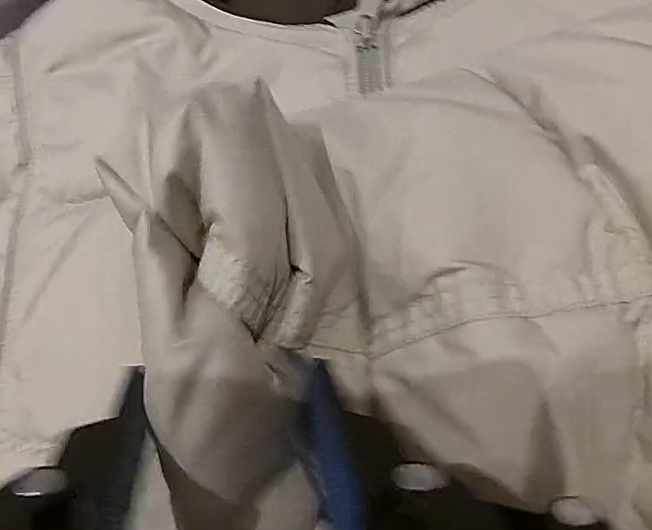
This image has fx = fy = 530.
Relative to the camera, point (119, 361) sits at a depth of 15.4 cm.
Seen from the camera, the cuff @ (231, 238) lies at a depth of 11.3 cm.
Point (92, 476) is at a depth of 7.7 cm.
